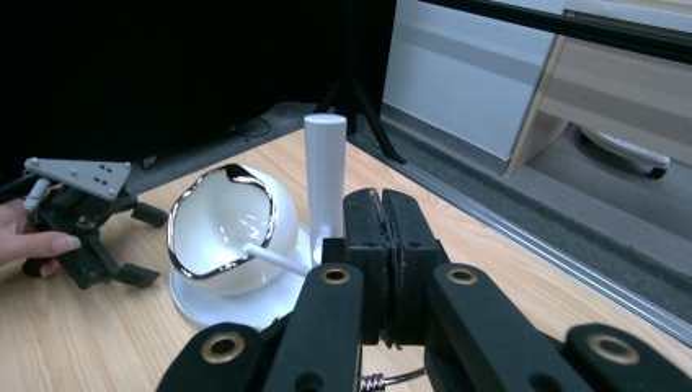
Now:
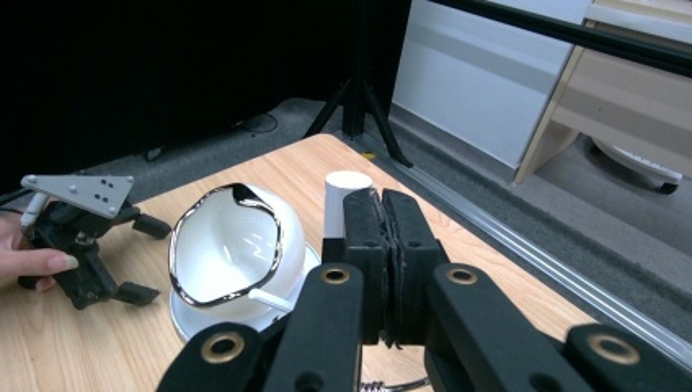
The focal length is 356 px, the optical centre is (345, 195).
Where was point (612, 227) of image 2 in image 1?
[604, 213]
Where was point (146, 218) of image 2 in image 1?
[143, 206]
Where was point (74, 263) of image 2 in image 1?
[77, 244]
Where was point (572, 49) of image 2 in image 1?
[554, 40]
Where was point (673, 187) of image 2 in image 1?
[661, 171]
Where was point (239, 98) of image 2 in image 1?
[231, 103]
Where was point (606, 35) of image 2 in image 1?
[584, 22]
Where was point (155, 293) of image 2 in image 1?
[155, 274]
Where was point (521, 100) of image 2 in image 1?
[509, 93]
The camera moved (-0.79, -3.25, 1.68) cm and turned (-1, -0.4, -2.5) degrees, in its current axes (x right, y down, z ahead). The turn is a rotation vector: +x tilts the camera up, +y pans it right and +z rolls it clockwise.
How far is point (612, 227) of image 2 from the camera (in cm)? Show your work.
In image 1: (604, 213)
Lens distortion: small
Without the rotation = (604, 213) rotated by (1, 0.4, 2.5) degrees = (607, 218)
Disparity in y = 218 − 227 = -9 px, too small to triangulate
Depth by eye ≈ 137.4 cm
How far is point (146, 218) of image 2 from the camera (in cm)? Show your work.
In image 1: (143, 206)
Lens distortion: small
Without the rotation = (143, 206) rotated by (1, 0.4, 2.5) degrees = (146, 191)
Disparity in y = 191 − 218 = -27 px
Pixels from centre = 191 − 195 = -4 px
Depth = (focal length × move down − pixels from centre × move ahead) / disparity = (356 × (-3.25) − (-4) × 1.68) / (-27) = (-1157 − (-6.72)) / (-27) = -1150.28 / (-27) = 42.6 cm
